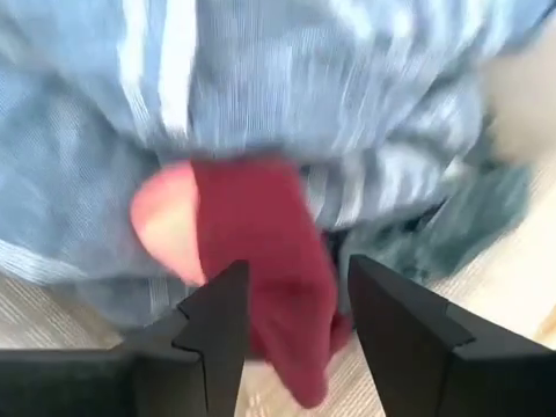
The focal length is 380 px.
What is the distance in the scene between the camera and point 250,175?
0.14 meters

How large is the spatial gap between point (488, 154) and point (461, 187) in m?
0.05

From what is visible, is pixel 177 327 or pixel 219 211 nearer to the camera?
pixel 177 327

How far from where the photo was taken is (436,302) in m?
0.08

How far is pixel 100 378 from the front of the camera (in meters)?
0.03

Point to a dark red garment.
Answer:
(258, 248)

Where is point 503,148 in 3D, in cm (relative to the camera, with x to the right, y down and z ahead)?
(15.0, -4.0, 25.3)

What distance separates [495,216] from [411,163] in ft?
0.20

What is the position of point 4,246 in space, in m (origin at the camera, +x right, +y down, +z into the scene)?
(-0.090, 0.012, 0.119)

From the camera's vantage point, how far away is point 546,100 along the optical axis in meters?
0.22

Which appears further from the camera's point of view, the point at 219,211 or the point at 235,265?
the point at 219,211

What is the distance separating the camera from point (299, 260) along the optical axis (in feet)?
0.45

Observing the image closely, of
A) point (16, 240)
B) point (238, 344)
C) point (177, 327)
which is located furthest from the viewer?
point (16, 240)

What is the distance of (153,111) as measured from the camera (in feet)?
0.39

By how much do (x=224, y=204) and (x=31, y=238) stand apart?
6.5 cm

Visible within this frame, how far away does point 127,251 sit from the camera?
0.446 feet

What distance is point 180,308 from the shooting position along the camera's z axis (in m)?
0.07

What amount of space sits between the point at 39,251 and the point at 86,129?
0.148ft
